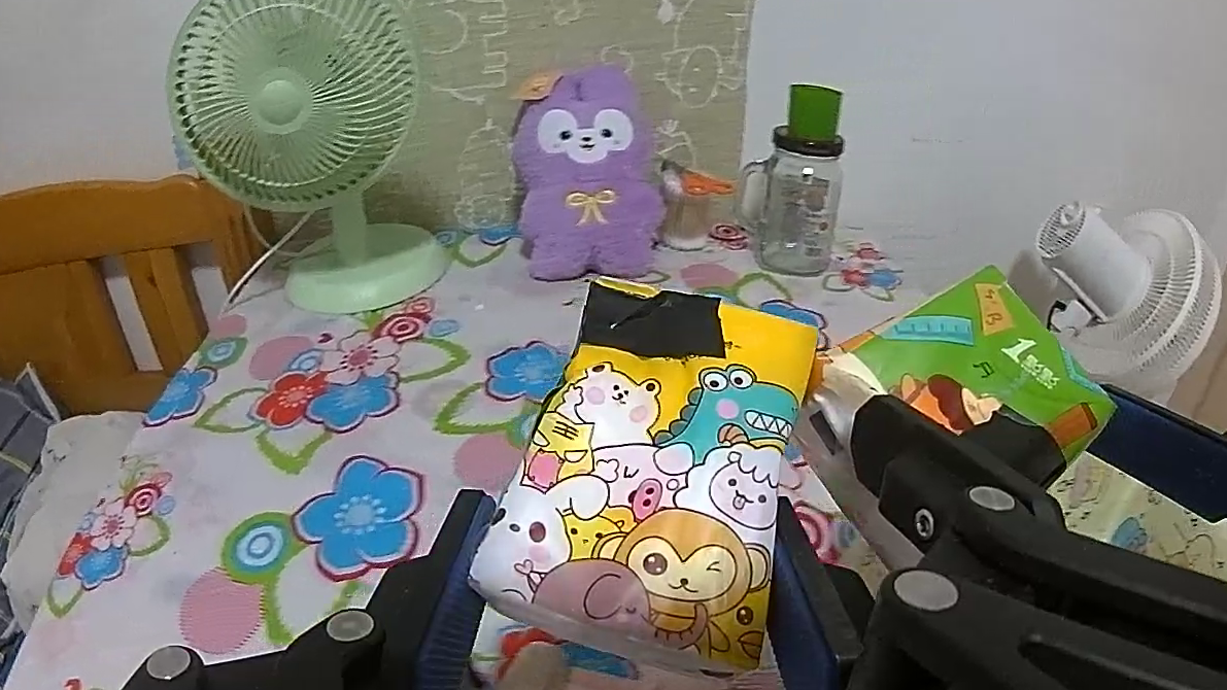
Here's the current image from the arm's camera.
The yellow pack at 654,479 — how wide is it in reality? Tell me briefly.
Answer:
For the yellow pack at 654,479, the width is 4.5cm.
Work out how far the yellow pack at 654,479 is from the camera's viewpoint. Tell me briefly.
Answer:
From the lens, the yellow pack at 654,479 is about 10.7cm away.
